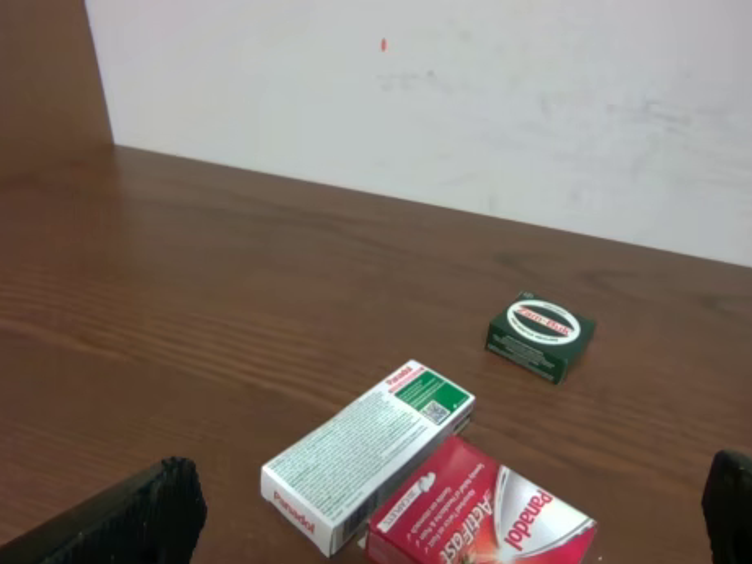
- estimated width of the dark green box (m): 0.065
